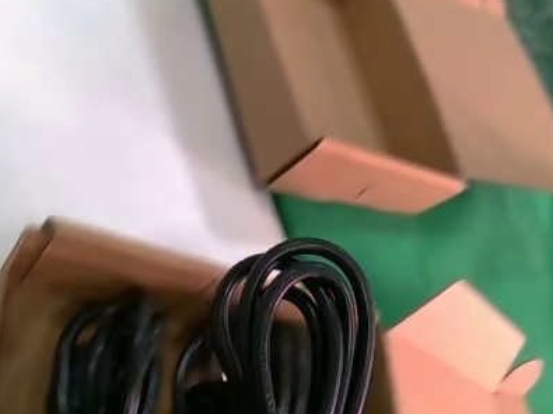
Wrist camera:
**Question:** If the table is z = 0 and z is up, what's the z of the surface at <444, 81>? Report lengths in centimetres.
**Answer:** 5.5

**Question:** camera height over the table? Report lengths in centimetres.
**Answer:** 22.8

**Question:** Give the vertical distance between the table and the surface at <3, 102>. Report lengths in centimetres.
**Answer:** 0.0

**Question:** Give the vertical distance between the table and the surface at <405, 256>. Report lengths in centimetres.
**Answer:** 0.0

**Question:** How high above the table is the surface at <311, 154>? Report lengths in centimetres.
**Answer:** 4.7

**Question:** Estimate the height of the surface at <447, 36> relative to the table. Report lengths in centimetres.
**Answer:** 6.0

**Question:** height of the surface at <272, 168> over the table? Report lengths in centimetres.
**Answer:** 1.8

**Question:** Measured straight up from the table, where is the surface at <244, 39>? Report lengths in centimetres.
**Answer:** 3.5

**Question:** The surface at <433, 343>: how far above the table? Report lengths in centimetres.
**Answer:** 2.3

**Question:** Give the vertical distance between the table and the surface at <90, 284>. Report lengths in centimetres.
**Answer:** 2.4

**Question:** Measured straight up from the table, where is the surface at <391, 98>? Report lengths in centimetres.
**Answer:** 1.8

